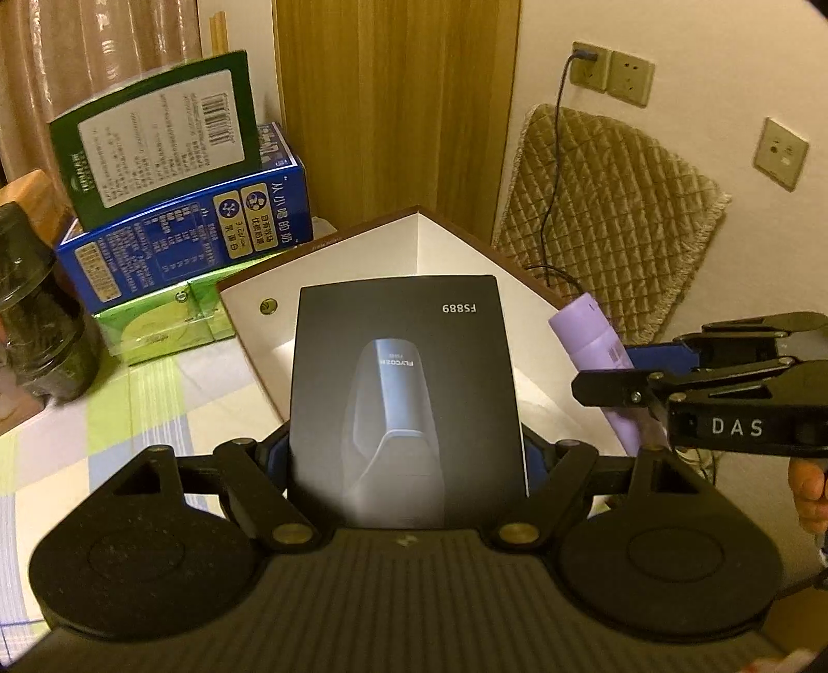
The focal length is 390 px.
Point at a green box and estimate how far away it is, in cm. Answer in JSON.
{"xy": [176, 132], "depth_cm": 27.1}
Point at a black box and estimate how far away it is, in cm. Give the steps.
Location: (403, 365)
Opposite edges: (291, 401), (516, 401)
Size in the image = 516 − 291 = 225 px
Actual size ≈ 7.5 cm
Distance from the camera = focal length × actual size / size in the image = 390 × 7.5 / 225 = 13.0 cm
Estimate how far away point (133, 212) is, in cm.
29.7
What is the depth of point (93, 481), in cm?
29.3
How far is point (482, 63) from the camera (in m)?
0.625
